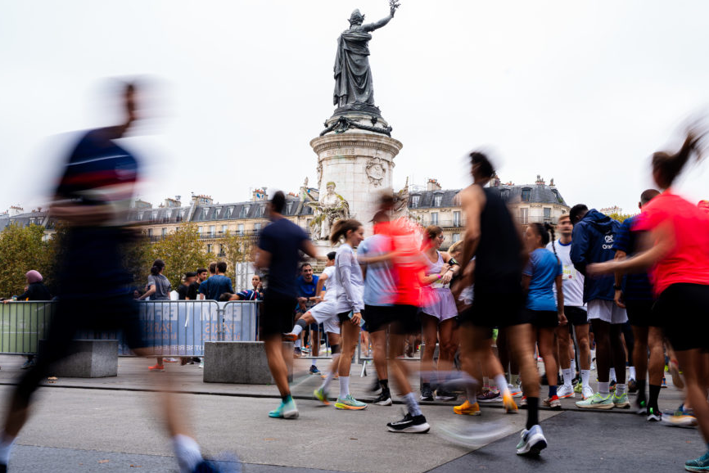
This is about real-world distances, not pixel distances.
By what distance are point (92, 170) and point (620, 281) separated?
511cm

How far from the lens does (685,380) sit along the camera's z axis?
4167 millimetres

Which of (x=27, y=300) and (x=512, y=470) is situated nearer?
(x=512, y=470)

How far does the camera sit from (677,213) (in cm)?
420

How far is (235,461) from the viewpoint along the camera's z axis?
4556 mm

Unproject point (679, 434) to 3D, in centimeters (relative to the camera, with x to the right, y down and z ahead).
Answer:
(272, 166, 588)

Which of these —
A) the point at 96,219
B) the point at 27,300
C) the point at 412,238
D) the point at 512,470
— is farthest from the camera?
the point at 27,300

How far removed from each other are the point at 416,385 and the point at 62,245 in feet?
21.5

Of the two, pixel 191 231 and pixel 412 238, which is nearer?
pixel 412 238

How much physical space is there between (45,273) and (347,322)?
15.3 ft

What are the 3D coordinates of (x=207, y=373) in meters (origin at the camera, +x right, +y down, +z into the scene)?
(-2.10, 1.97, 10.27)

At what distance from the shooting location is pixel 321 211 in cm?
2680

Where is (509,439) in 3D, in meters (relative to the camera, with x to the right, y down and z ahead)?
(1.22, 1.60, 5.58)

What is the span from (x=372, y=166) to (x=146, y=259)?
22.4 m

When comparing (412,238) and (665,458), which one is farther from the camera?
(412,238)

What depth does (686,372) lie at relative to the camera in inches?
164

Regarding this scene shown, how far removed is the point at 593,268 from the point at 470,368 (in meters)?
1.52

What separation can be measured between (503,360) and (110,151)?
6038 mm

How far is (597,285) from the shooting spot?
7761 mm

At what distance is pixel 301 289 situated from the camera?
1364 centimetres

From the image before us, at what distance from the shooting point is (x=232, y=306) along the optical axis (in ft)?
38.8

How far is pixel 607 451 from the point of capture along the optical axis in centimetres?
518

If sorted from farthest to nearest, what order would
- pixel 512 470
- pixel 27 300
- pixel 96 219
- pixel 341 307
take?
pixel 27 300, pixel 341 307, pixel 512 470, pixel 96 219
